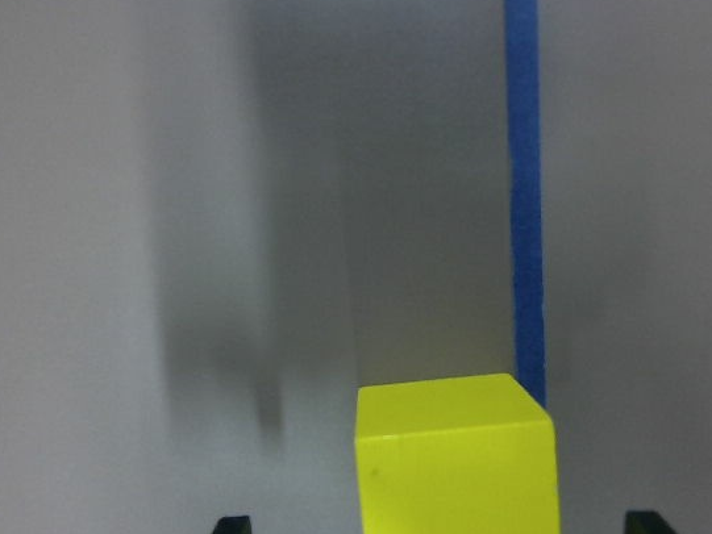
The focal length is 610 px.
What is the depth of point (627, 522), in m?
0.14
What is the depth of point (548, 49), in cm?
18.6
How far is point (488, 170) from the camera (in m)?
0.19
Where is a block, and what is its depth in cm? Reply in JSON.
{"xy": [454, 451], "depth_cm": 15.1}
